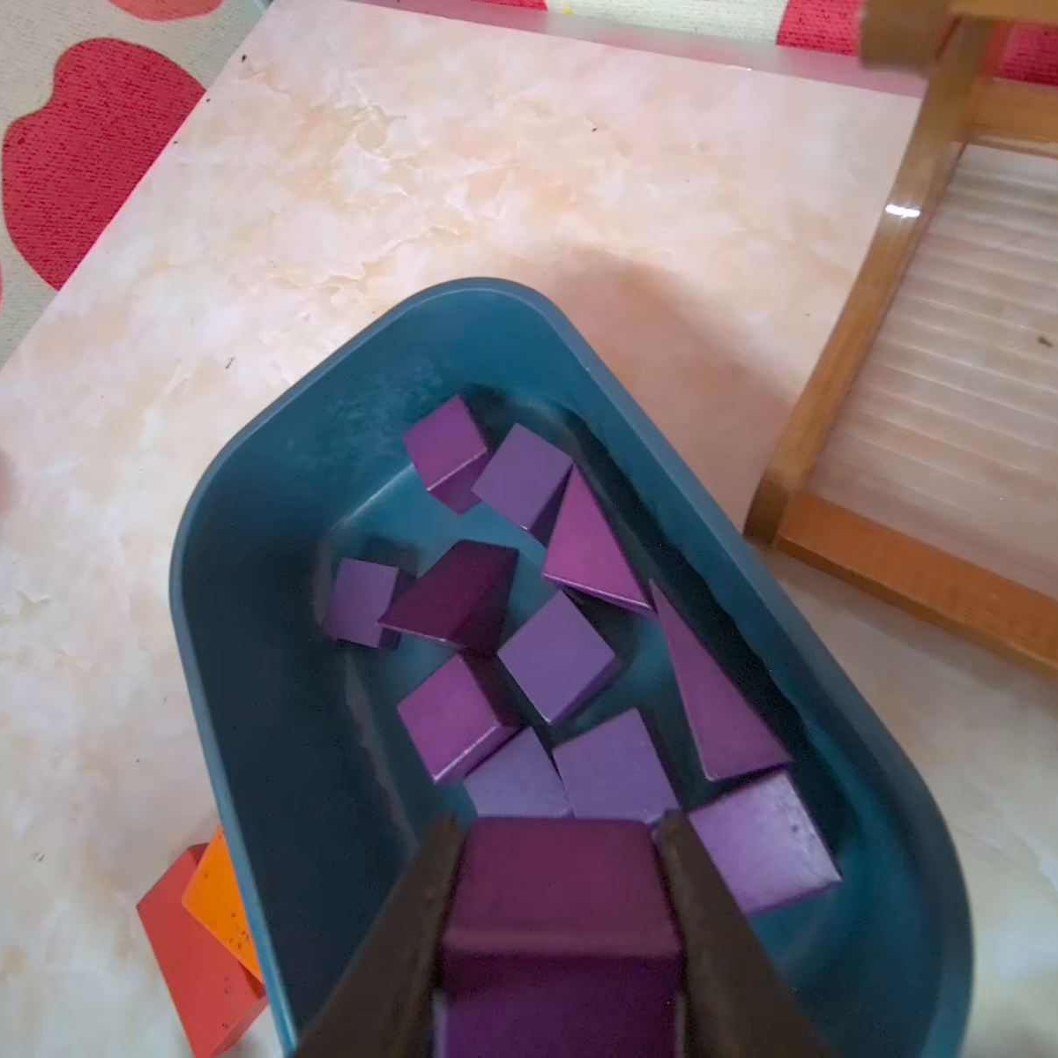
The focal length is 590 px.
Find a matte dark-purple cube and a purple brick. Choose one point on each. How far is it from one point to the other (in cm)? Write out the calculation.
Matte dark-purple cube: at (557, 655), depth ~ 19.6 cm
Purple brick: at (615, 780), depth ~ 18.0 cm
Gap in the image plane ~ 3.6 cm
Depth gap = 19.6 - 18.0 = 1.6 cm
Straight-line distance = sqrt(gap in the image plane**2 + depth gap**2) = sqrt(3.6**2 + 1.6**2) = 3.9 cm
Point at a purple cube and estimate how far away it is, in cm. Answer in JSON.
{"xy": [756, 831], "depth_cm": 16.6}
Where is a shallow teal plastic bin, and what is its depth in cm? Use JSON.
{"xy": [310, 494], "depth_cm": 24.8}
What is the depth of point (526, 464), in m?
0.221
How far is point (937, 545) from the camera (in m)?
0.201
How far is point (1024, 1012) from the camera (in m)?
0.161
